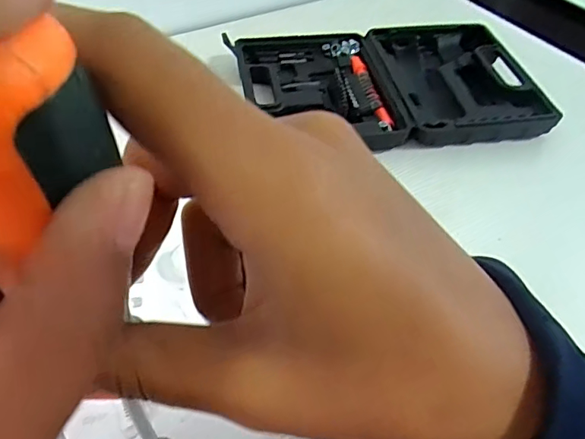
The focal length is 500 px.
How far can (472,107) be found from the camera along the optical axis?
0.561 m

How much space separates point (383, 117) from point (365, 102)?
0.084 feet

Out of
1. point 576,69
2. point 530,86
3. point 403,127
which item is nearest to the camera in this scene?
point 403,127

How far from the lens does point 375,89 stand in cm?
57.8

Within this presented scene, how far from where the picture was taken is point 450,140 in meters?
0.534

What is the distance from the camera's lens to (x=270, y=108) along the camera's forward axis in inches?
21.32

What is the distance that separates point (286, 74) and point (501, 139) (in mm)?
264

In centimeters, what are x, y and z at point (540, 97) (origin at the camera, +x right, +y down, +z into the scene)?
(28.3, -13.9, 56.7)

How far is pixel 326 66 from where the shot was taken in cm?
62.5

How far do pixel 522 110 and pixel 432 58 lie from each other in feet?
0.474

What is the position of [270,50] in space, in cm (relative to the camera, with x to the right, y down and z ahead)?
(-2.9, -21.7, 63.8)

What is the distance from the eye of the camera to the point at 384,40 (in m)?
0.634

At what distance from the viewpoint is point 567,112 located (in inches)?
26.51

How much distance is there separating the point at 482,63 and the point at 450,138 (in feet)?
0.493

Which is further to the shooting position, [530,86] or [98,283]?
[530,86]

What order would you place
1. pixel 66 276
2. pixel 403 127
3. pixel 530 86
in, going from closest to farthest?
pixel 66 276
pixel 403 127
pixel 530 86

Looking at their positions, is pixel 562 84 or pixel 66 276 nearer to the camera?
pixel 66 276

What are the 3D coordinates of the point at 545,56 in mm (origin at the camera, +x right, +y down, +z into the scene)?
(357, -230, 702)

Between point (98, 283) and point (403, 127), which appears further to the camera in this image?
point (403, 127)

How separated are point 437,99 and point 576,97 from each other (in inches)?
8.44

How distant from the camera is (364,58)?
0.623 meters

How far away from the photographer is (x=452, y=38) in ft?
2.209

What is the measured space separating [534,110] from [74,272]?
2.001 feet
